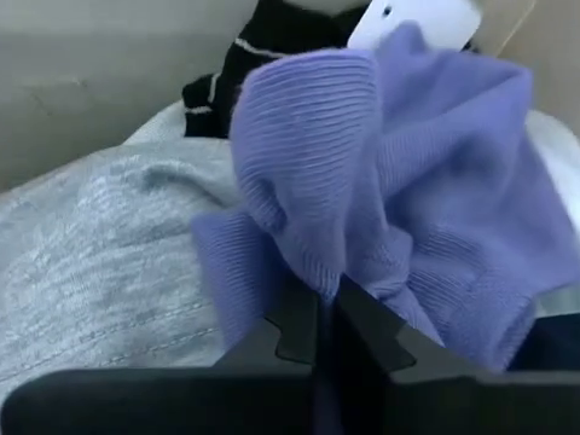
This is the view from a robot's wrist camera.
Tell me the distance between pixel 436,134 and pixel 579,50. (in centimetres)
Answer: roughly 8.5 cm
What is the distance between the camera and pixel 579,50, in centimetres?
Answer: roughly 15.2 cm
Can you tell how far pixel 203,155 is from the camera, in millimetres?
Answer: roughly 115 mm
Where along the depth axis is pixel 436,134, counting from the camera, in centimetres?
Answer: roughly 11.8 cm
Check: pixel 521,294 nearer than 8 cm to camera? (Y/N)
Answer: N
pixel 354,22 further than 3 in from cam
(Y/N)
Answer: Y
